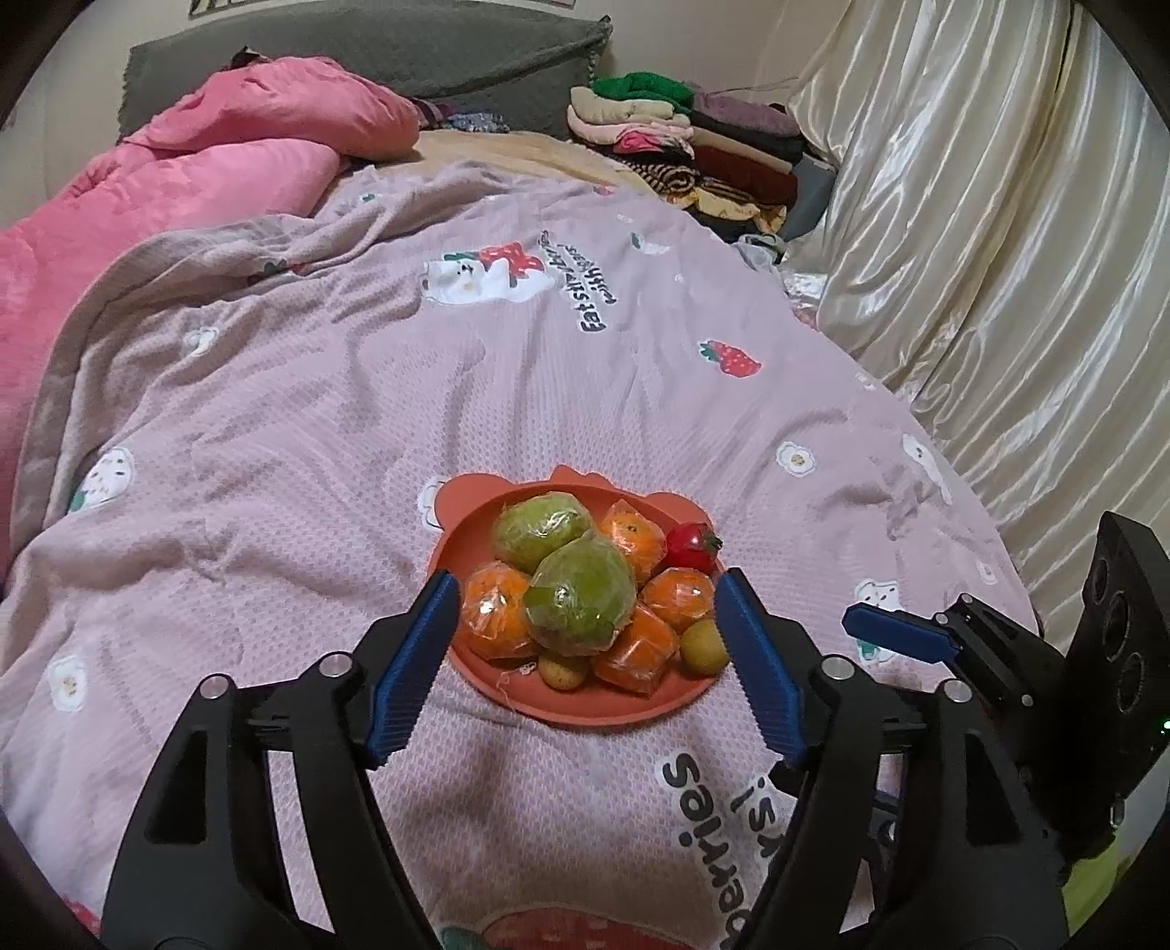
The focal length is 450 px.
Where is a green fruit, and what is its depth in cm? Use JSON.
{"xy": [578, 598], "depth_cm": 16.7}
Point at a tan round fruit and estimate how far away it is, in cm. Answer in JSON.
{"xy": [704, 655], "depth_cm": 18.8}
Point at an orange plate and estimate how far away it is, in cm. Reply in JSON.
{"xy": [469, 503], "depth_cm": 22.8}
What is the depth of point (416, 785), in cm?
13.9
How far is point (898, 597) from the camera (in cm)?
26.1
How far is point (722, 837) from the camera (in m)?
0.152
